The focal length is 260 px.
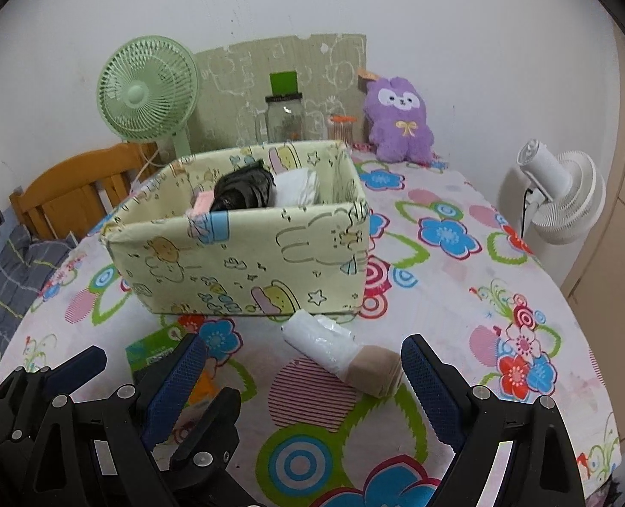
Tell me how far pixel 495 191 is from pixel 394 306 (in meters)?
0.709

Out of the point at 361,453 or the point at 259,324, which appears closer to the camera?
the point at 361,453

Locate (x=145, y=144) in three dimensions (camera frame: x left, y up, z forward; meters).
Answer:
(0.426, 0.289, 0.540)

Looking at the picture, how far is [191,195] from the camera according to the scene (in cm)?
28.4

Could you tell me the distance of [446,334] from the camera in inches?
7.12

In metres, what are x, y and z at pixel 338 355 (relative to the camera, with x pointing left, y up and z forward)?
(-0.017, -0.065, 0.159)

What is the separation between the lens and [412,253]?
0.852 feet

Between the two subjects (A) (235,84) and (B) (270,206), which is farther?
(A) (235,84)

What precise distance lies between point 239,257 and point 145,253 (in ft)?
0.234

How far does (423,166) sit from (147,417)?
0.537 metres

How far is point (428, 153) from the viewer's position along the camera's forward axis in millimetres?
468

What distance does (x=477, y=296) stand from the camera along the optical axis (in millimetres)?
207

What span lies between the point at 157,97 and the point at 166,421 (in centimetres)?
46.8

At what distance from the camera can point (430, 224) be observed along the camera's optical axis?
11.89 inches

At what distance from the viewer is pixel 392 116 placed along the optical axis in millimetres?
450

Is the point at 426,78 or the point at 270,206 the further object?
the point at 426,78

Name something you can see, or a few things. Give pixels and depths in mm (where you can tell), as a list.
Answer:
- white floor fan [562, 198]
- glass jar [283, 112]
- green desk fan [147, 95]: 320 mm
- purple plush [397, 122]: 449 mm
- box [245, 263]: 167 mm

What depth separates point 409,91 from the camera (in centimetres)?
46.4
